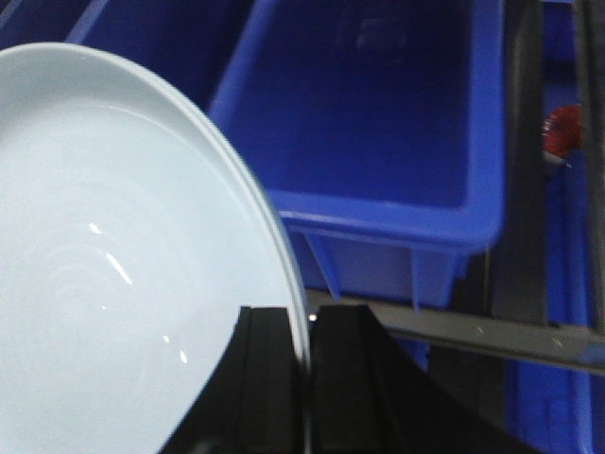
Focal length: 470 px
**Question:** dist pixel (20, 357) to the pale plate near (124, 285) (cm)? No need to be exact. Tell me briefly.
**Answer:** Roughly 5 cm.

**Question:** What is the distance between the camera and the pale plate near (124, 285) (cm)? No need to be exact. Tell me briefly.
**Answer:** It's 14 cm away.

**Question:** How far does pixel (245, 225) lie from the point of view of this shot (cm)? No need to be exact. Tell me briefly.
**Answer:** About 13 cm.

